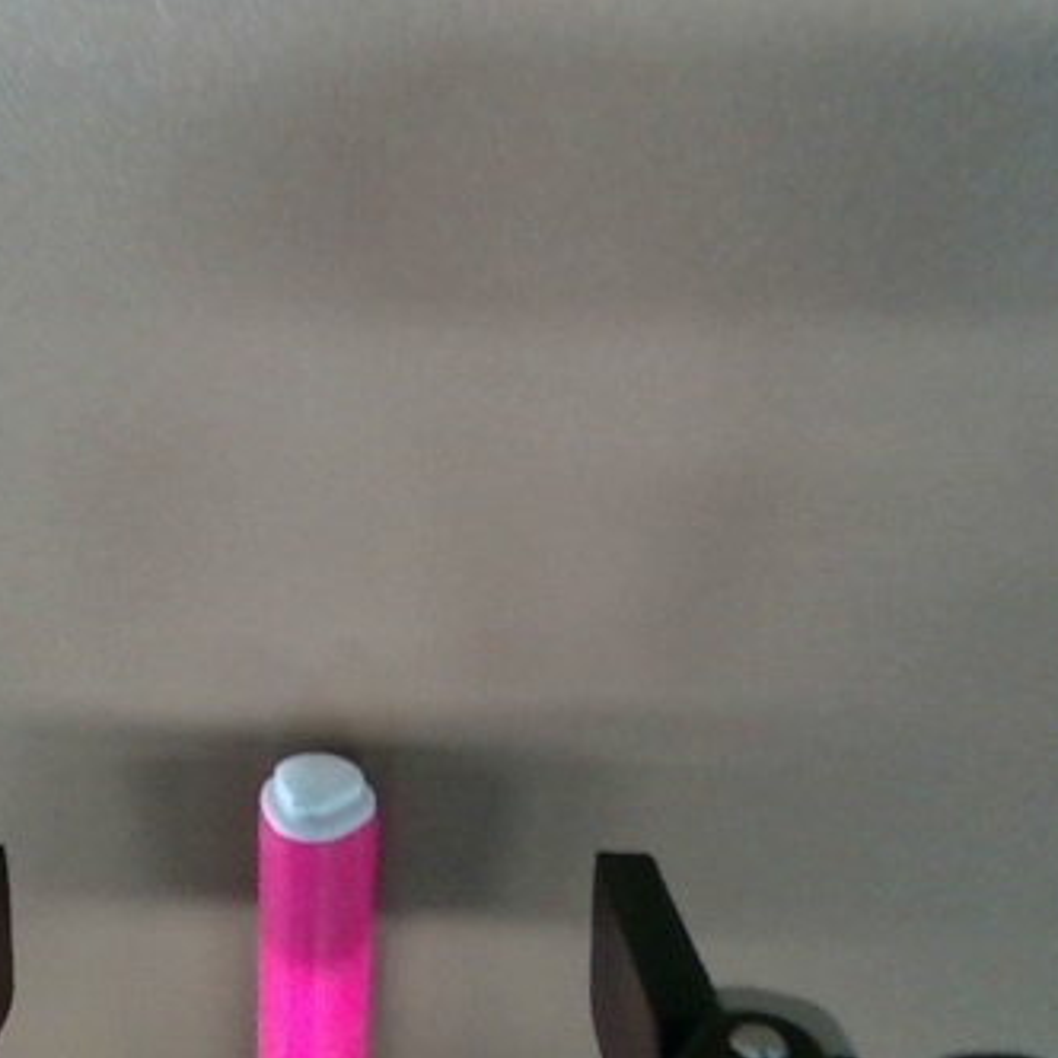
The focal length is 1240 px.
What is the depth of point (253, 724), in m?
0.166
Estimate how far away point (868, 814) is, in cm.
16.3
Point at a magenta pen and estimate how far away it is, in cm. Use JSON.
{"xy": [317, 807], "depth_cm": 15.9}
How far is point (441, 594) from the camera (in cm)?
15.8
